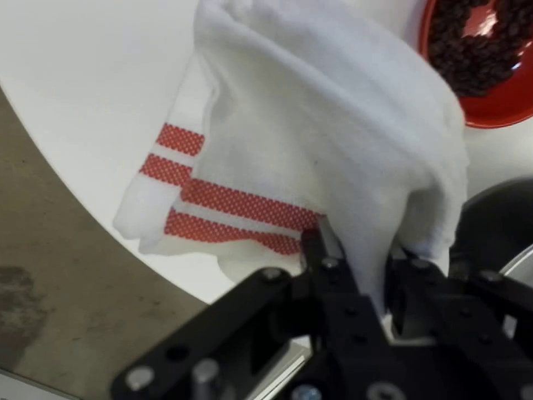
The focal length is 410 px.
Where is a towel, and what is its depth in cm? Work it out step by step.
Position in the image: (311, 132)
Opposite edges: (173, 106), (466, 192)
Size in pixels = sqrt((466 - 173)**2 + (192 - 106)**2) = 305 px
Actual size ~ 11.3 cm
Depth = focal length * actual size / size in pixels = 410 * 11.3 / 305 = 15.2 cm
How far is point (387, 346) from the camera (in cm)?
8.8
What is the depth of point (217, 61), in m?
0.149
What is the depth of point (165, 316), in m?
1.425
